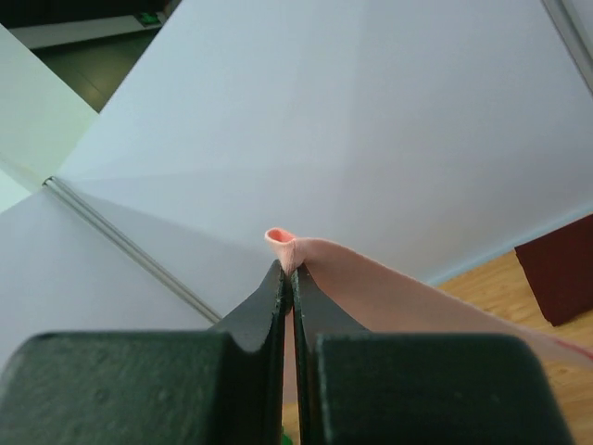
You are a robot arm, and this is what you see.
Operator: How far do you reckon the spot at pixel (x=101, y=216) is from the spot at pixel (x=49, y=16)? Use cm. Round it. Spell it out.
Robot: three hundred seventy-seven centimetres
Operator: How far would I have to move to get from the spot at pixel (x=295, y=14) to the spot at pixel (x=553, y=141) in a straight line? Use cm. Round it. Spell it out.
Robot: sixty-two centimetres
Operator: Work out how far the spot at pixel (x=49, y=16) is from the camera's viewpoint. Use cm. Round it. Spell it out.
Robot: three hundred sixty-three centimetres
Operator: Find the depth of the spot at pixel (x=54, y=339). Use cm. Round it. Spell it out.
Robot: three centimetres
